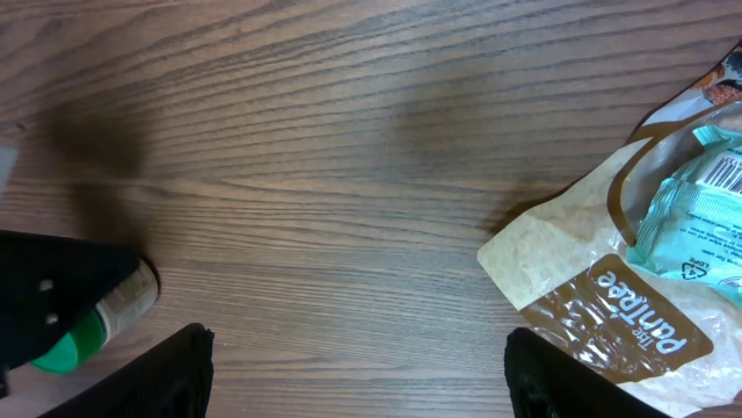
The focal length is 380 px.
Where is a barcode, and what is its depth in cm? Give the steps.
Position in the image: (725, 174)
Endpoints: (721, 187), (730, 158)
Apparent size = √((730 - 721)² + (187 - 158)²) = 30 px
Actual size ≈ 1.4 cm
Depth = focal length · actual size / apparent size = 380 · 1.4 / 30 = 17.7 cm
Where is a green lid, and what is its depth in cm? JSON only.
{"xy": [81, 343], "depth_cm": 25.4}
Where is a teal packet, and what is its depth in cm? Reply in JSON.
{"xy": [686, 250], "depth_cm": 17.7}
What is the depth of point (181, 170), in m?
0.291
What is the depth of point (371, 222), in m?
0.273
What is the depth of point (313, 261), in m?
0.296
